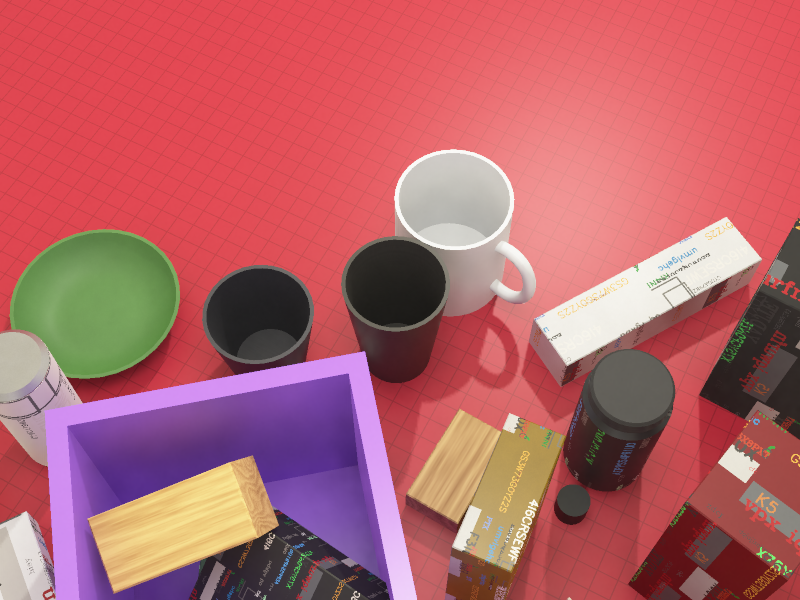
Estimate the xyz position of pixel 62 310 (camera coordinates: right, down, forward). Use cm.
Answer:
(-27.3, 0.8, 91.5)

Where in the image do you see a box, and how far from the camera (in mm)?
(643, 300), 876 mm

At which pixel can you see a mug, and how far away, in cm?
(463, 216), 94.0 cm

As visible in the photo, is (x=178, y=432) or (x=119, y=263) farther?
(x=119, y=263)

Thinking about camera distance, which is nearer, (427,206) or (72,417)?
(72,417)

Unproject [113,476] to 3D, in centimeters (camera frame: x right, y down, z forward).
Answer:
(-19.6, 12.1, 77.6)

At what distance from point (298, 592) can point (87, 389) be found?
280 mm

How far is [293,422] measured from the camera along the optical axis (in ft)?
2.48

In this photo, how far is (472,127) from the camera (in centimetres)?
100.5

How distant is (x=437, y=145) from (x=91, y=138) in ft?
1.00

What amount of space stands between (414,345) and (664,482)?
21.7 cm

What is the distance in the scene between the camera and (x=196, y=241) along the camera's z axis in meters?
0.95

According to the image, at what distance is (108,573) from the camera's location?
0.68m

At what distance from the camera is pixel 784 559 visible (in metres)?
0.63

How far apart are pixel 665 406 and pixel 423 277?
0.21m

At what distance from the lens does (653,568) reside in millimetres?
755

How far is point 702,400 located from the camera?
0.88m

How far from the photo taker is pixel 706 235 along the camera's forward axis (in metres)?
0.90

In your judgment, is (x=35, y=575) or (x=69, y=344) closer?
(x=35, y=575)
